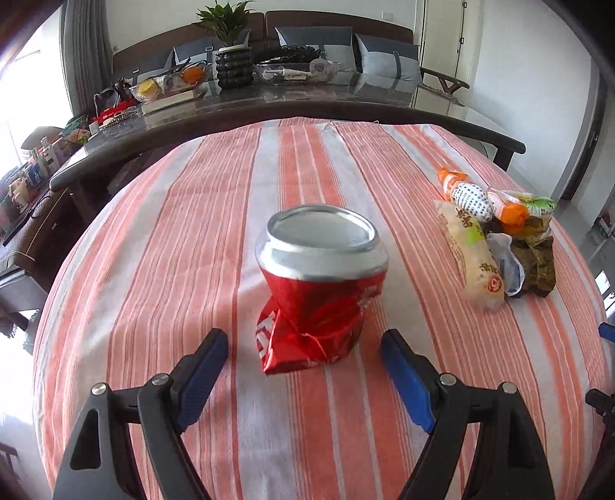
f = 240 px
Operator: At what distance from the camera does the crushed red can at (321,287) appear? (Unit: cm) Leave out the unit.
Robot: 8.1
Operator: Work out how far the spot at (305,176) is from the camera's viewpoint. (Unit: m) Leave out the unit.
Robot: 0.214
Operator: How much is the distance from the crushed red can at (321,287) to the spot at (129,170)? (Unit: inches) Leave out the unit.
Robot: 35.6
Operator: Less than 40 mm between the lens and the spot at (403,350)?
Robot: Nope
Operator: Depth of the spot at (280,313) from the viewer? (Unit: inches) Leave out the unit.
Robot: 3.4
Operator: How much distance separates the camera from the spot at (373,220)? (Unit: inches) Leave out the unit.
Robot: 7.0
